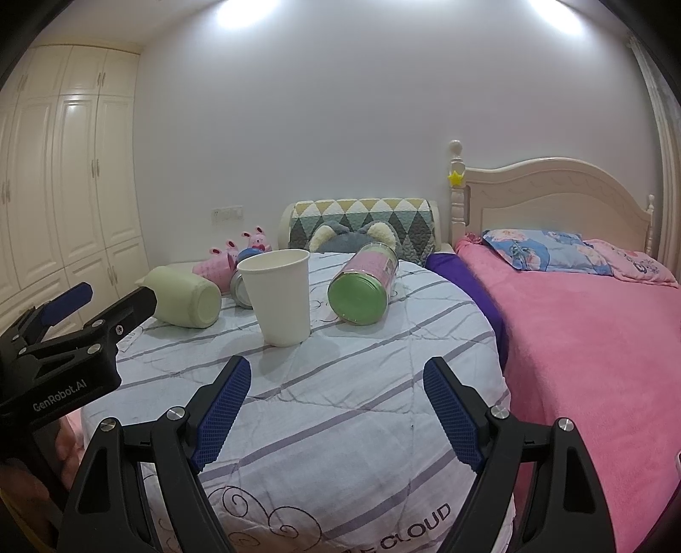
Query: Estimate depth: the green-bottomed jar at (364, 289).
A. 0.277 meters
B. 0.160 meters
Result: A
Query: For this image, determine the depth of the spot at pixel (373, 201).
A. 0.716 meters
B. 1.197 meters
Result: B
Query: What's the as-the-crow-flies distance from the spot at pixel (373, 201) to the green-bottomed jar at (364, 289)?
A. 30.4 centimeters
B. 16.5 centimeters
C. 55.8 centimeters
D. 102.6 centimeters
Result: D
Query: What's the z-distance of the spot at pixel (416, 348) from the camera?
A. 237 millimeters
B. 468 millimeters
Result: A
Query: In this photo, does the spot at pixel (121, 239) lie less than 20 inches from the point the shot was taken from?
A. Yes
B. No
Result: B
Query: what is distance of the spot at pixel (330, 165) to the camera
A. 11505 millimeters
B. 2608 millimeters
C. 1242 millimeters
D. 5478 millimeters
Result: C
